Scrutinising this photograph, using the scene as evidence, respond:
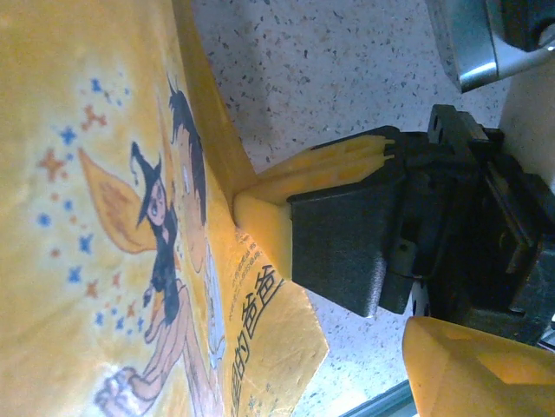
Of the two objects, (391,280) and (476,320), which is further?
(391,280)

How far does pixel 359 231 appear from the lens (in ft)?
0.363

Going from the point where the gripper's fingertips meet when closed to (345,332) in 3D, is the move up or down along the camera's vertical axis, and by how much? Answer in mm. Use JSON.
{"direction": "down", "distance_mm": 48}

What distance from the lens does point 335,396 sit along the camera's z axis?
234 millimetres

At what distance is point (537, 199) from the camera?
0.285ft

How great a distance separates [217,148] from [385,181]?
0.071m

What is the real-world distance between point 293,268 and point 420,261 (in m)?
0.045

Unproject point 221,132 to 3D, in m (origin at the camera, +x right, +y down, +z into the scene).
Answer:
(-0.023, -0.031, 0.140)

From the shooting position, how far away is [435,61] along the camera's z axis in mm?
206

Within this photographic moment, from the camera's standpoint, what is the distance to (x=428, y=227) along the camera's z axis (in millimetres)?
109

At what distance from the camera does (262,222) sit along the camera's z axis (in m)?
0.130

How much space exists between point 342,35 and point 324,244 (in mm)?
111

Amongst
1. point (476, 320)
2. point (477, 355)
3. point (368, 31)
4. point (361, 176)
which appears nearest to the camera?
point (477, 355)

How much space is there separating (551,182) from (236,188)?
10.7 cm

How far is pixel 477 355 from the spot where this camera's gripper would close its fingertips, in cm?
4.7

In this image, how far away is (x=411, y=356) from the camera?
0.088 meters

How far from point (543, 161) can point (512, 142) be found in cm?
1.9

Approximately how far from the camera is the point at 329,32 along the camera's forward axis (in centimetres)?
16.2

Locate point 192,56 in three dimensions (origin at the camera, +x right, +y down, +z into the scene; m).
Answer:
(-0.032, -0.058, 0.127)

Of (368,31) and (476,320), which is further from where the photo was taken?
(368,31)

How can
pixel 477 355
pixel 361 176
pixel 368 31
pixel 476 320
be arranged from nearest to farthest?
pixel 477 355 < pixel 476 320 < pixel 361 176 < pixel 368 31

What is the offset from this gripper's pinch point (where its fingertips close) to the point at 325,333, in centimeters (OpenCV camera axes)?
(2.9, 4.5, 12.0)

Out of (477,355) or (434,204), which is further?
(434,204)

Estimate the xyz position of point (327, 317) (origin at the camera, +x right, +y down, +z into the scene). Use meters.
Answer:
(0.031, 0.068, 0.210)

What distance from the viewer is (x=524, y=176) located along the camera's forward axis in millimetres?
97

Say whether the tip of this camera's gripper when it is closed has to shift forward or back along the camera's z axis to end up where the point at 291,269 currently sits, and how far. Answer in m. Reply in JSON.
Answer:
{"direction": "forward", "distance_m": 0.035}

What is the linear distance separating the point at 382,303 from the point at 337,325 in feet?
0.314
